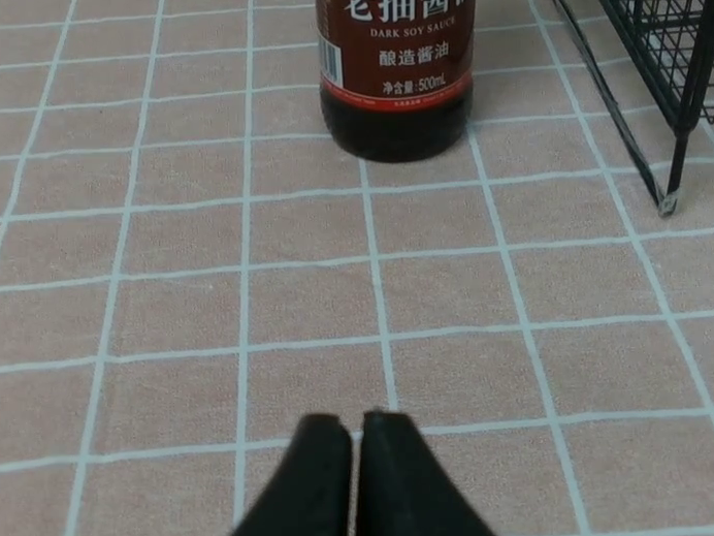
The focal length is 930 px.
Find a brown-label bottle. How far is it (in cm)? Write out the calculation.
Location: (392, 21)
Endpoints: (316, 13), (475, 13)
Size in the image = 475 − 316 = 159 px
True size ≈ 6.3 cm
Depth = focal length × true size ÷ size in the image = 930 × 6.3 ÷ 159 = 36.8 cm
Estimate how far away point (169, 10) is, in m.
0.512
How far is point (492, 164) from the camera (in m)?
0.401
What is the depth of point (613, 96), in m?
0.432
